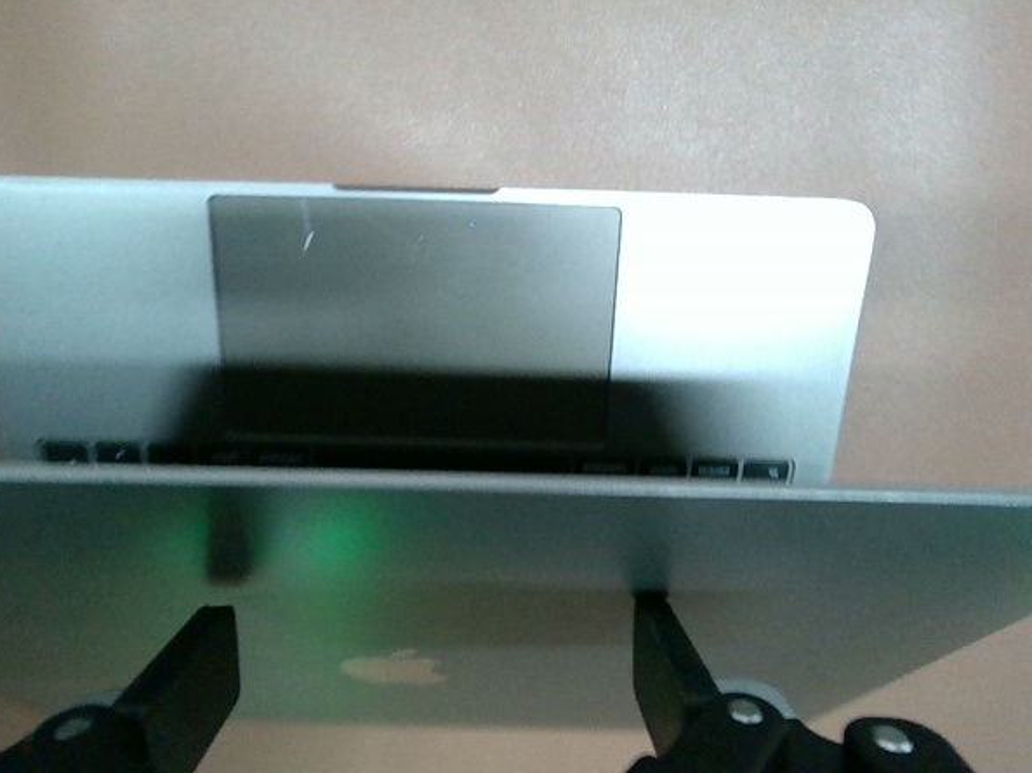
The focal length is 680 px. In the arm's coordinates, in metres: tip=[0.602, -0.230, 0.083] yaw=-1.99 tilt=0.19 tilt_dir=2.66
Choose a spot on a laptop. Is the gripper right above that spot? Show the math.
Laptop: at (172, 322)
Spot straight below the gripper: (439, 617)
Gap right in the picture: about -0.097 m
Gap up in the picture: about 0.056 m
Picture right, in the arm's axes = (cos(yaw), sin(yaw)) = (cos(-1.99), sin(-1.99)) = (-0.407, -0.913)
Picture up, in the arm's axes = (-sin(yaw), cos(yaw)) = (0.913, -0.407)
Move = gap right * picture right + gap up * picture up = -0.097 * (-0.407, -0.913) + 0.056 * (0.913, -0.407) = (0.091, 0.066) m
Target = tip + move = (0.602, -0.230) + (0.091, 0.066) = (0.693, -0.164) m
Distance to move = sqrt(0.091^2 + 0.066^2) = 0.112 m
Lined up (within 0.02 m)? 0.112 >= 0.02, so no
